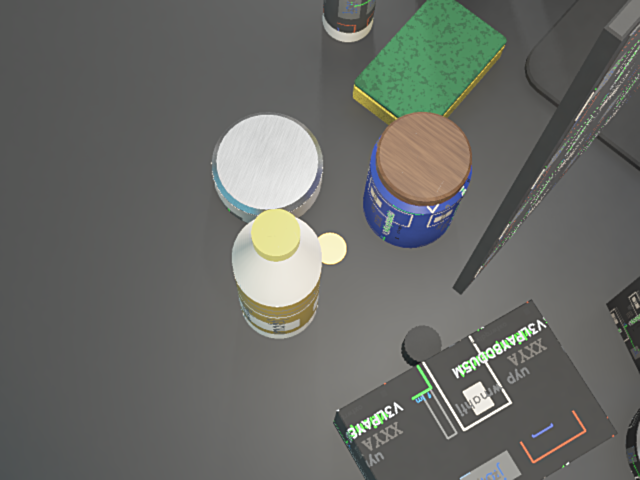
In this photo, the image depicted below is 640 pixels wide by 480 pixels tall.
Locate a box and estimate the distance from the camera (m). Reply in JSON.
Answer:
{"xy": [479, 410], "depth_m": 0.717}

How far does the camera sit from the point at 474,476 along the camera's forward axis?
2.309 feet

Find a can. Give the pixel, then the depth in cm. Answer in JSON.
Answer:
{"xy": [267, 166], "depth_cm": 80.0}

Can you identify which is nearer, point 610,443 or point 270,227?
point 270,227

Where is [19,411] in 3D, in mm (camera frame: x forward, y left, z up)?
(776, 221, -126)

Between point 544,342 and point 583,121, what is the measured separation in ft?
0.851

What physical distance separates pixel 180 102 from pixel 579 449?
408 mm

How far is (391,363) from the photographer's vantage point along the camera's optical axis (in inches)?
31.26

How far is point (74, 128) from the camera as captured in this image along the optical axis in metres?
0.843

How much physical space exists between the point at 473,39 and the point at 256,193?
0.217 m

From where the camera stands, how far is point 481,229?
82.7 cm

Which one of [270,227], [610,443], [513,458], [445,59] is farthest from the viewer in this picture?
[445,59]

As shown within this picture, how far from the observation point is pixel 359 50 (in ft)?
2.853

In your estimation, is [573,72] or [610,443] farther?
[573,72]

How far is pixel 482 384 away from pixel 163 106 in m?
0.340

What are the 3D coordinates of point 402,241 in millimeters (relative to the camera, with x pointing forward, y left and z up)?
(800, -63, -1)

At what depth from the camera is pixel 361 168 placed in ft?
2.753

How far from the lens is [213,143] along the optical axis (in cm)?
84.2

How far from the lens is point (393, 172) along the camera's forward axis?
28.38 inches
